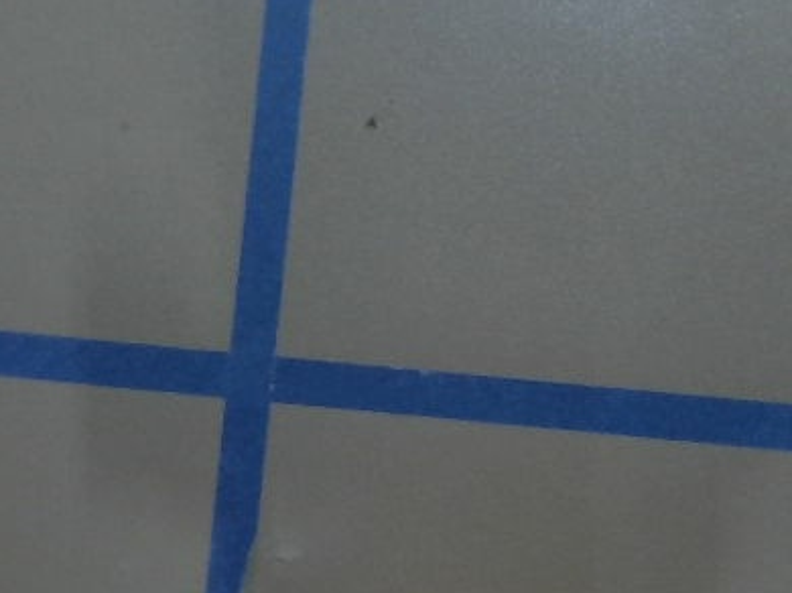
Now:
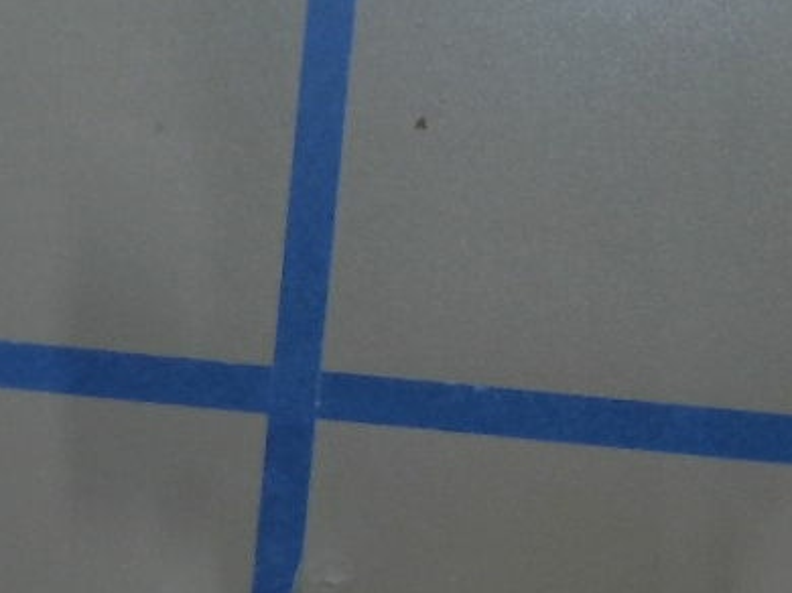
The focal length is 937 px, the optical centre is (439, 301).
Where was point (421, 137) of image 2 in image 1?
[371, 135]
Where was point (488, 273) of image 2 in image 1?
[434, 263]
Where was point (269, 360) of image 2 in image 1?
[226, 346]
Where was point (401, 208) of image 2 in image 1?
[351, 202]
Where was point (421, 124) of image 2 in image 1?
[371, 124]
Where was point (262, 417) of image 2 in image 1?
[220, 400]
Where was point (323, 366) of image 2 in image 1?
[278, 352]
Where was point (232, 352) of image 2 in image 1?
[192, 338]
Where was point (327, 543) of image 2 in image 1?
[281, 520]
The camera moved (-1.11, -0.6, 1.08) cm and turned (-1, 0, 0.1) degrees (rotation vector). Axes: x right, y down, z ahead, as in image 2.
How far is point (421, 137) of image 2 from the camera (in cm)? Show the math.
Same point in image 1: (371, 135)
Lens distortion: small
With the camera's turn undone = (371, 135) rotated by (1, 0, -0.1) degrees = (370, 118)
Disparity in x = 370 − 421 = -51 px
Pixels from centre = 370 − 439 = -69 px
Depth = (focal length × move right − pixels from centre × move ahead) ÷ disparity = (937 × (-1.11) − (-69) × 1.08) ÷ (-51) = (-1040.07 − (-74.52)) ÷ (-51) = -965.55 ÷ (-51) = 18.9 cm
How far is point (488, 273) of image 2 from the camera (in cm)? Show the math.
Same point in image 1: (434, 263)
Lens distortion: small
With the camera's turn undone = (434, 263) rotated by (1, 0, -0.1) degrees = (434, 247)
Disparity in x = 434 − 488 = -54 px
Pixels from centre = 434 − 439 = -5 px
Depth = (focal length × move right − pixels from centre × move ahead) ÷ disparity = (937 × (-1.11) − (-5) × 1.08) ÷ (-54) = (-1040.07 − (-5.4)) ÷ (-54) = -1034.67 ÷ (-54) = 19.2 cm
